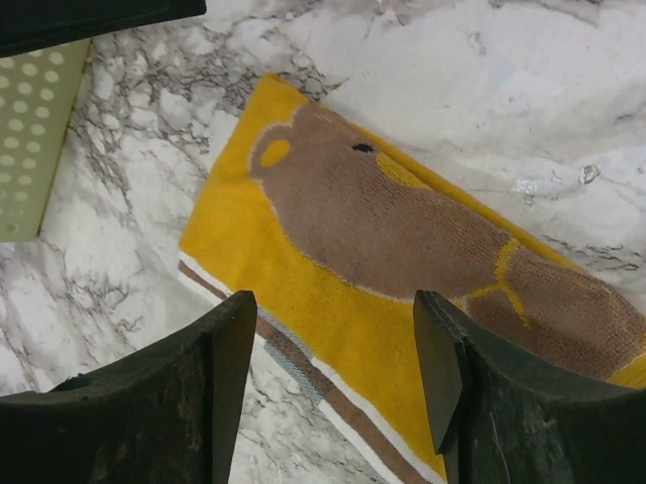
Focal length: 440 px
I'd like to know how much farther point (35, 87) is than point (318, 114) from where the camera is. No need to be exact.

134 mm

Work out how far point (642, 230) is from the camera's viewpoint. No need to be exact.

160 mm

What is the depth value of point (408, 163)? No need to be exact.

212 mm

